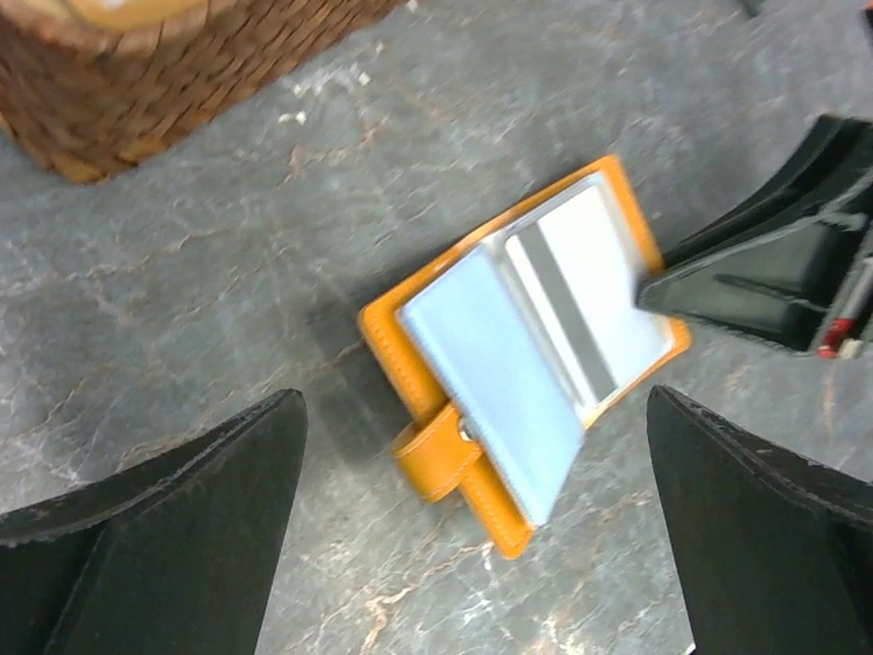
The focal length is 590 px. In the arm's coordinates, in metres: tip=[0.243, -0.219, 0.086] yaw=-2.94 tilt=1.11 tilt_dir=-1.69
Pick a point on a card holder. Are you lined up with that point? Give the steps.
Card holder: pixel (442, 460)
Where the gripper would land, going straight down: (361, 405)
Offset right in the picture ≈ 0.011 m
Offset up in the picture ≈ -0.017 m
Picture right, in the arm's axes = (cos(yaw), sin(yaw)) = (cos(-2.94), sin(-2.94)) = (-0.980, -0.200)
Picture up, in the arm's axes = (-sin(yaw), cos(yaw)) = (0.200, -0.980)
Move = offset right × picture right + offset up × picture up = 0.011 × (-0.980, -0.200) + (-0.017) × (0.200, -0.980) = (-0.014, 0.014) m
Goal = tip + move = (0.243, -0.219) + (-0.014, 0.014) = (0.229, -0.205) m
Distance to move = √((-0.014)² + 0.014²) = 0.01980 m
Lined up (within 0.02 m)? 0.01980 < 0.02, so yes
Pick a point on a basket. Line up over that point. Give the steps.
Basket: pixel (97, 94)
Where the gripper would land, going straight down: (361, 405)
Offset right in the picture ≈ -0.085 m
Offset up in the picture ≈ 0.064 m
Picture right, in the arm's axes = (cos(yaw), sin(yaw)) = (cos(-2.94), sin(-2.94)) = (-0.980, -0.200)
Picture up, in the arm's axes = (-sin(yaw), cos(yaw)) = (0.200, -0.980)
Move = offset right × picture right + offset up × picture up = -0.085 × (-0.980, -0.200) + 0.064 × (0.200, -0.980) = (0.096, -0.046) m
Goal = tip + move = (0.243, -0.219) + (0.096, -0.046) = (0.339, -0.265) m
Distance to move = √(0.096² + (-0.046)²) = 0.106 m
Lined up before the move (within 0.02 m)? 0.106 ≥ 0.02, so no
